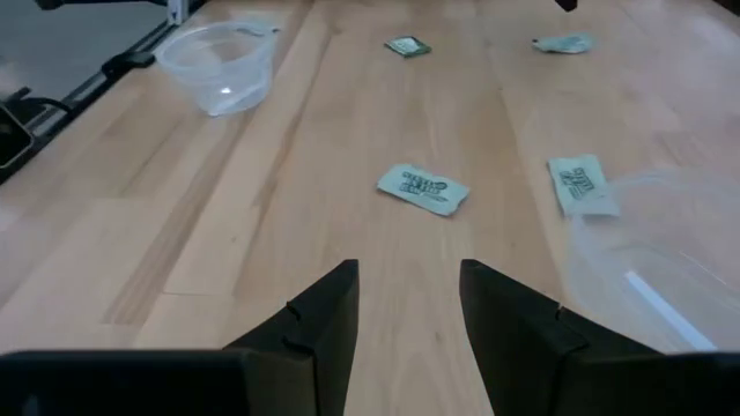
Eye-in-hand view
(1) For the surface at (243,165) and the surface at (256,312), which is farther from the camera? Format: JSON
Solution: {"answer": "surface at (243,165)"}
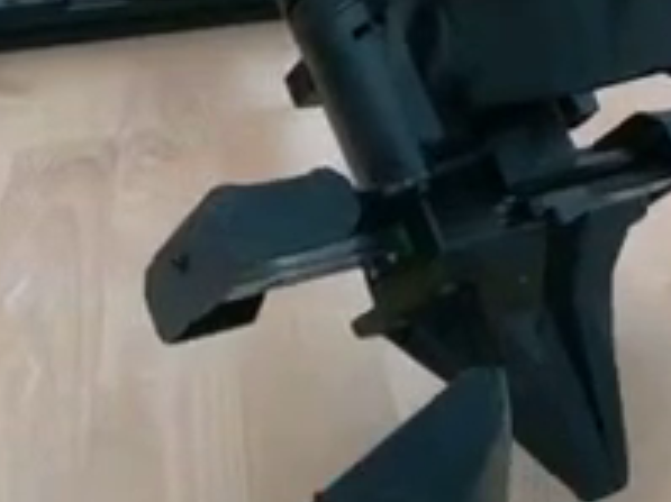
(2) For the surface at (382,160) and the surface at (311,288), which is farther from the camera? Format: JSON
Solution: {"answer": "surface at (311,288)"}
